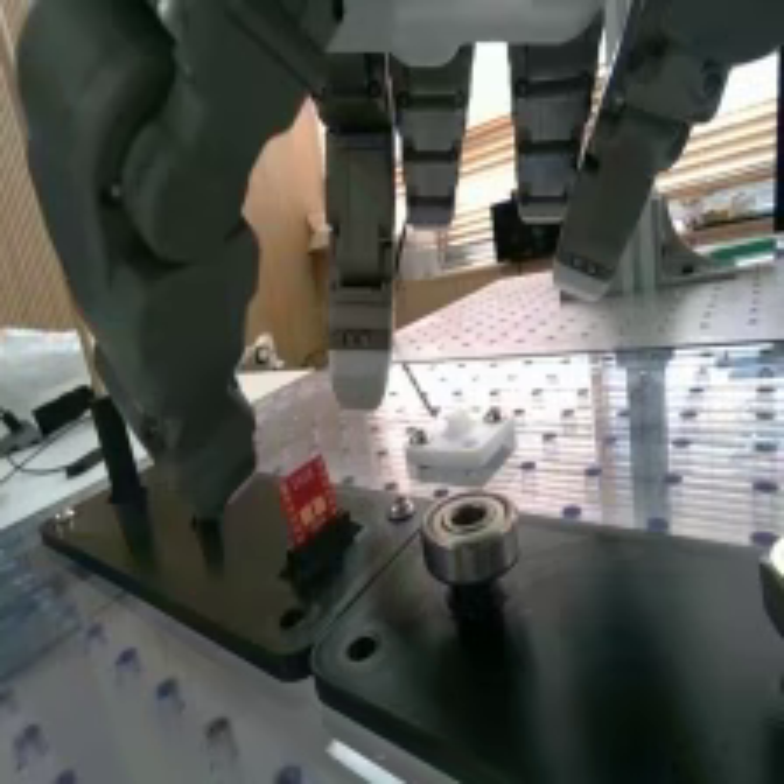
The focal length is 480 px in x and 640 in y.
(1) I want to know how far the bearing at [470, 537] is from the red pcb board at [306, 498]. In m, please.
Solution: 0.063
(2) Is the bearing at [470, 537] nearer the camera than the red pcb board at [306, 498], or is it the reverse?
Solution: bearing
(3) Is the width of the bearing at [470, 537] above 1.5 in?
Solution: No.
